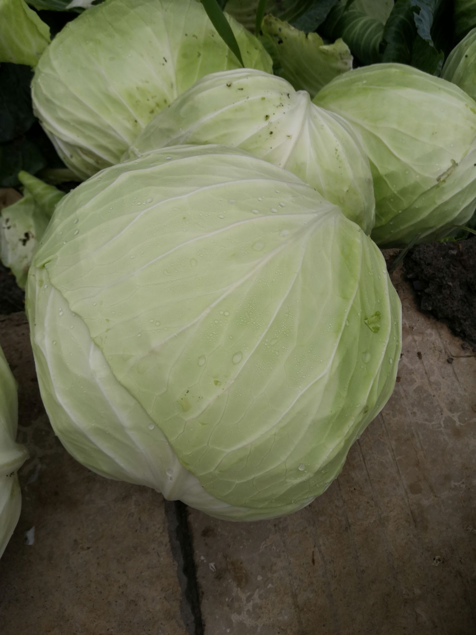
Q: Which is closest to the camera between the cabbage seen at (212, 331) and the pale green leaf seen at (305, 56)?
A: the cabbage
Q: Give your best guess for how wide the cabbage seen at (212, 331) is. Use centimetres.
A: about 21 centimeters
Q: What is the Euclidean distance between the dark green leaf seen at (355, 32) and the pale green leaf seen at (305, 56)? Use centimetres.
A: about 10 centimeters
